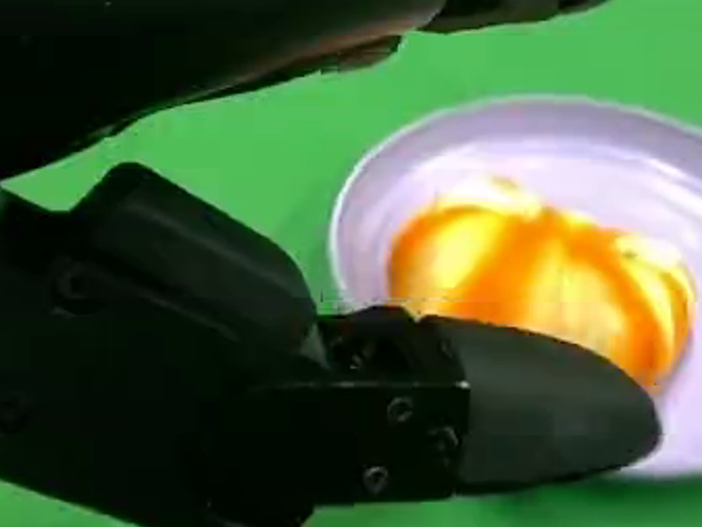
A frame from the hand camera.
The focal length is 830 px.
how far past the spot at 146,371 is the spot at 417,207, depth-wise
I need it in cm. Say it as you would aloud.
twenty-five centimetres
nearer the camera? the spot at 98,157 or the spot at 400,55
the spot at 98,157
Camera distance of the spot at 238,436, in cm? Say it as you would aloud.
ten centimetres
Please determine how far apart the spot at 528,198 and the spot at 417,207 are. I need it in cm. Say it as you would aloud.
seven centimetres
